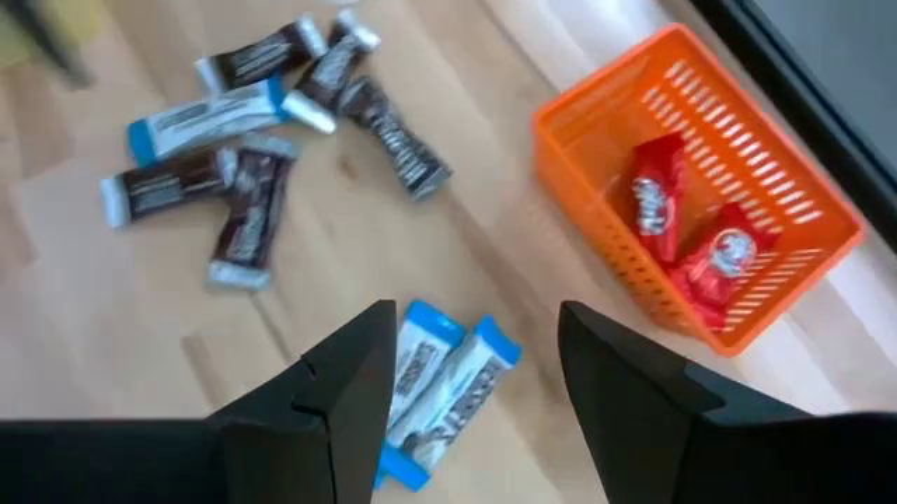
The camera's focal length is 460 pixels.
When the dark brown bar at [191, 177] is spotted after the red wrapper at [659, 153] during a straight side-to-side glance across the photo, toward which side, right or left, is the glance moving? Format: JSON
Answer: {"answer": "left"}
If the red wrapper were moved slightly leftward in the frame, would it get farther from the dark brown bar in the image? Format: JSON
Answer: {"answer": "no"}
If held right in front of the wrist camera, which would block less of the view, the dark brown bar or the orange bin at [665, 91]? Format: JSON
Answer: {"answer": "the dark brown bar"}
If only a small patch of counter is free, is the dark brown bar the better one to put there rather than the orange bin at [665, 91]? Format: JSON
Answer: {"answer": "yes"}
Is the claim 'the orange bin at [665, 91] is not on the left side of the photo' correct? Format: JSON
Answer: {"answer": "yes"}
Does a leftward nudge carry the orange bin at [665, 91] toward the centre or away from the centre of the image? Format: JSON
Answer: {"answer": "toward the centre"}
